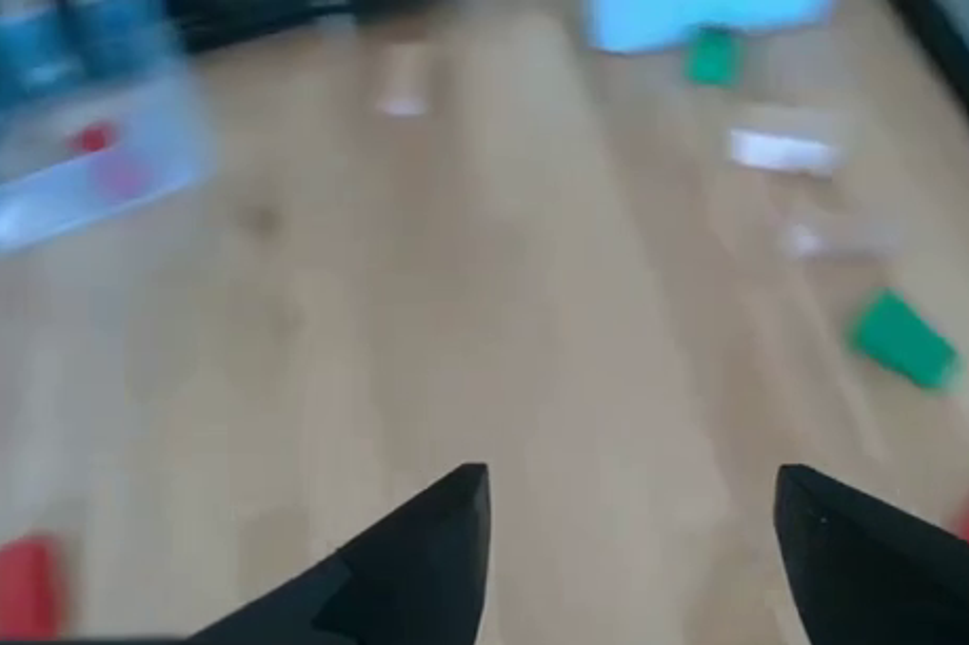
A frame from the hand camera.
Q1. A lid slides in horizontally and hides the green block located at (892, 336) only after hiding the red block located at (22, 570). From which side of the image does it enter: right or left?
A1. left

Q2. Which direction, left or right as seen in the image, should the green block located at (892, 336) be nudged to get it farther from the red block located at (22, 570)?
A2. right

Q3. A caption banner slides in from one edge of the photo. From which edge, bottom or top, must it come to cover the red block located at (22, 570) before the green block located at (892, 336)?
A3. bottom

